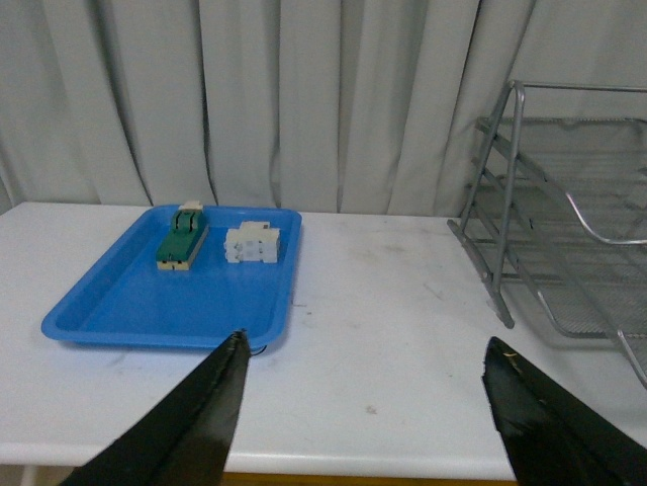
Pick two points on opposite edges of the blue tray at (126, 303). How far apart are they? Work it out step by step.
True span ≈ 25.8 cm
Edges: (85, 273), (293, 279)
Apparent span = sqrt((293 - 85)^2 + (279 - 273)^2) = 208 px
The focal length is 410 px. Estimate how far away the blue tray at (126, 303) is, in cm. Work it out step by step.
Depth = focal length * true span / apparent span = 410 * 25.8 / 208 = 50.9 cm
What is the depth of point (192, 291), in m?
0.533
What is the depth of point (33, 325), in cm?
47.2
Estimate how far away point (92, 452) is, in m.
0.343
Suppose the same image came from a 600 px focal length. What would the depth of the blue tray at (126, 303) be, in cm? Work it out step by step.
Depth = focal length * true span / apparent span = 600 * 25.8 / 208 = 74.4 cm
